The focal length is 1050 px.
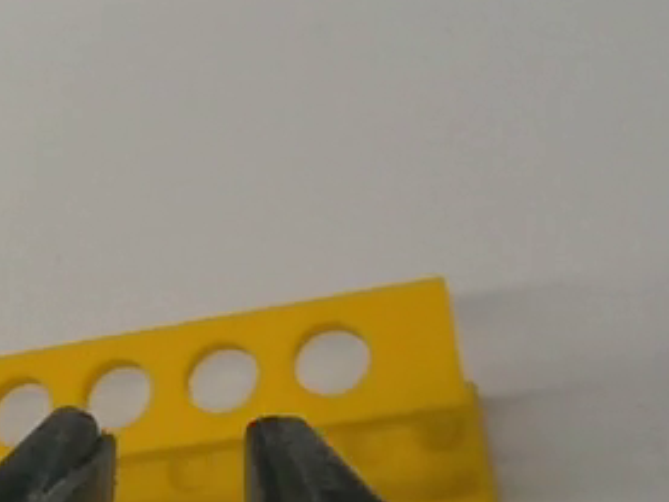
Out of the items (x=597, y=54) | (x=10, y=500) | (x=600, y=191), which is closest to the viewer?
(x=10, y=500)

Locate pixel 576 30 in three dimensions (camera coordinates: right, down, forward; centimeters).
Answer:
(9.5, -8.8, 44.1)

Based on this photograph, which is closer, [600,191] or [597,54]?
[600,191]

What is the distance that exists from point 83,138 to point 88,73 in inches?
1.45

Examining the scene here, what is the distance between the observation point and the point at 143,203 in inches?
17.26

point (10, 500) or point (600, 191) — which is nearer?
point (10, 500)

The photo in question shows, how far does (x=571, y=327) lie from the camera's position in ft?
1.248

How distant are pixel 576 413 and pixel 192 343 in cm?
14.2

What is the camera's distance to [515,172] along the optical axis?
415mm

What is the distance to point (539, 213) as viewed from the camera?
0.404 m

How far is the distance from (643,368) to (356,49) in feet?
0.596

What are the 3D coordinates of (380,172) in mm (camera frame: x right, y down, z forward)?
(17, -31, 425)

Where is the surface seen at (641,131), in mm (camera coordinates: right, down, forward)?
(113, -44, 414)

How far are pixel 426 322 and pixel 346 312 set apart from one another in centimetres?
2.2

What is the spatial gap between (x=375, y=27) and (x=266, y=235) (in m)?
0.108

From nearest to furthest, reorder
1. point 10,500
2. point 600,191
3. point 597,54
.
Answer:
point 10,500, point 600,191, point 597,54

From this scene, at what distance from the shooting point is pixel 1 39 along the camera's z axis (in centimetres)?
50.1

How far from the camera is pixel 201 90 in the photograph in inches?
18.20

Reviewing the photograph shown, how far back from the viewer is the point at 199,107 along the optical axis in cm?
45.8

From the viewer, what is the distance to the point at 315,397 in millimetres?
285

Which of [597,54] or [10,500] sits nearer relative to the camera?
[10,500]

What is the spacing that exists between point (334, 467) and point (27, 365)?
0.210 meters

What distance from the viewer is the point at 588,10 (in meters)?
0.445
